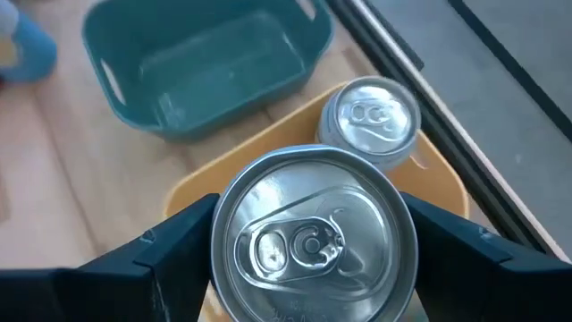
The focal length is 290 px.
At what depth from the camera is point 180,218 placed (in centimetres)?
8.2

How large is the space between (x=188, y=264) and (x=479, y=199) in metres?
0.306

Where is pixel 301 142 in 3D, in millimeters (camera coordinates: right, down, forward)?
(16, -15, 259)

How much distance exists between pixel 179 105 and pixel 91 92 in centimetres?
10.2

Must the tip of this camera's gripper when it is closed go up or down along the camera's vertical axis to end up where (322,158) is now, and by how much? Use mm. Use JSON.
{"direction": "up", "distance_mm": 19}

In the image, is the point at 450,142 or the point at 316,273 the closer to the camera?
the point at 316,273

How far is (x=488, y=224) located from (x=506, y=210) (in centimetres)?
2.1

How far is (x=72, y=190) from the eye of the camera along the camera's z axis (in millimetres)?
288

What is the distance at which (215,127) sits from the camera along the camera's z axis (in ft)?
0.941

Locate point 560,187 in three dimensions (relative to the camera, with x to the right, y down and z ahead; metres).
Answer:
(1.146, 0.115, 1.188)

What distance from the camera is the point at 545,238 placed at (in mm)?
270

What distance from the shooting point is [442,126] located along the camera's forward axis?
0.999ft

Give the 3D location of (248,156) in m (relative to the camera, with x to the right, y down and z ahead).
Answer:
(-0.028, -0.002, 0.229)

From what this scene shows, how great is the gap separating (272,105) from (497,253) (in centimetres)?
27.5

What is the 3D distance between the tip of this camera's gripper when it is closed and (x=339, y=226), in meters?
0.024

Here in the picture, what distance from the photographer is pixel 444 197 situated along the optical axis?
0.740ft

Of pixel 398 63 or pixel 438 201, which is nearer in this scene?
pixel 438 201

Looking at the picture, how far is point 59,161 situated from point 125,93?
0.106m

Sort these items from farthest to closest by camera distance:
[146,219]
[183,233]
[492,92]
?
[492,92]
[146,219]
[183,233]

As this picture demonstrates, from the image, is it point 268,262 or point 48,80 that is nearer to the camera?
point 268,262

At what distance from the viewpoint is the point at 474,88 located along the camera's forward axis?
132.1 cm

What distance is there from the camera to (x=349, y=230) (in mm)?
85

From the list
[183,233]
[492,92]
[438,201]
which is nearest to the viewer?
[183,233]

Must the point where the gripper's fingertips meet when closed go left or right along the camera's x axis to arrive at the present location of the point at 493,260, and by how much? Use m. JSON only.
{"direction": "right", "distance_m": 0.034}

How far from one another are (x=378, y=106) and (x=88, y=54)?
0.778ft

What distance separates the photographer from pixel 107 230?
27.8 centimetres

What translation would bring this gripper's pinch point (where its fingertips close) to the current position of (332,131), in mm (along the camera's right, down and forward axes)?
(21, -37, 75)
